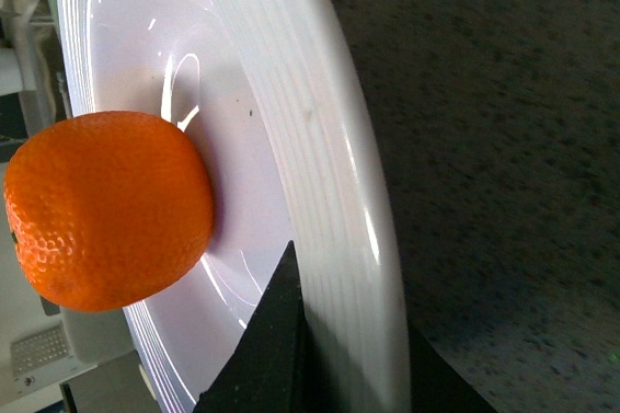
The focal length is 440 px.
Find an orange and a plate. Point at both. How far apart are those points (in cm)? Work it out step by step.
Orange: at (110, 199), depth: about 12.8 cm
Plate: at (199, 23), depth: about 13.3 cm
Offset across the image: about 5.9 cm
Depth offset = 13.3 - 12.8 = 0.5 cm
Straight-line distance = sqrt(offset across the image^2 + depth offset^2) = sqrt(5.9^2 + 0.5^2) = 5.9 cm
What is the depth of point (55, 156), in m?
0.128
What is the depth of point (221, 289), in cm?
17.3
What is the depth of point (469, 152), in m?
0.136
